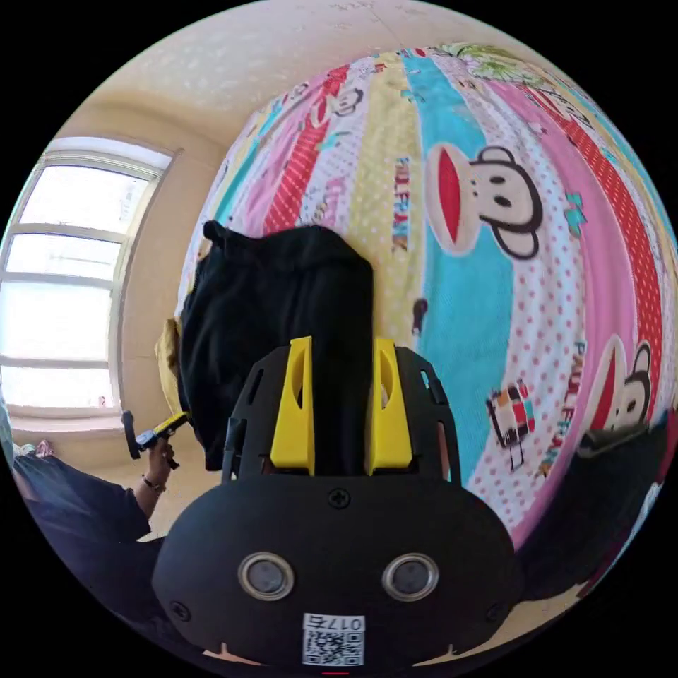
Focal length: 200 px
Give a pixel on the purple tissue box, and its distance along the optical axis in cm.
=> I can't tell, because I don't see any purple tissue box.
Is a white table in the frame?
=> No.
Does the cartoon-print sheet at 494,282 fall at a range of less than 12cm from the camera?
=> No.
